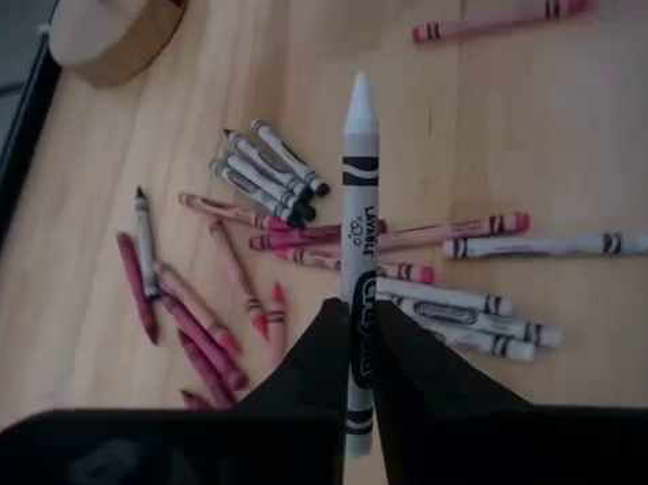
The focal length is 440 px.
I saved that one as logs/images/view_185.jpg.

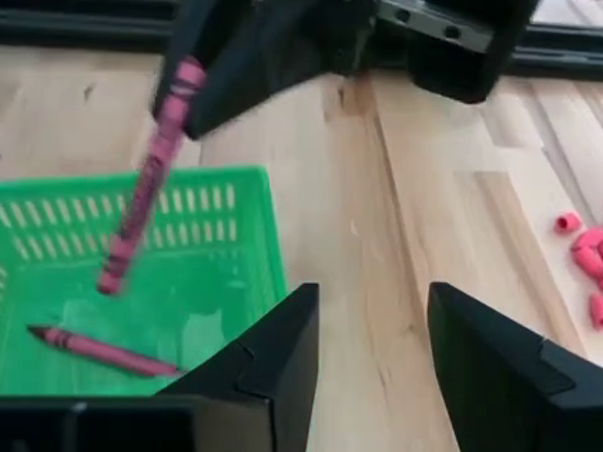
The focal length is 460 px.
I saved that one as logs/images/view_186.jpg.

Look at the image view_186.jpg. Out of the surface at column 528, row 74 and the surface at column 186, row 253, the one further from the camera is the surface at column 528, row 74.
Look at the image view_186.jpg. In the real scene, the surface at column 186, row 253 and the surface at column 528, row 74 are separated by 0.367 m, point to point.
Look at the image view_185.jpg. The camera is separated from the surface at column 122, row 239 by 0.311 m.
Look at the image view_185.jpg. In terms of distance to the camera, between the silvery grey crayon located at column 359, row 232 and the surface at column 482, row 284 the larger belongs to the surface at column 482, row 284.
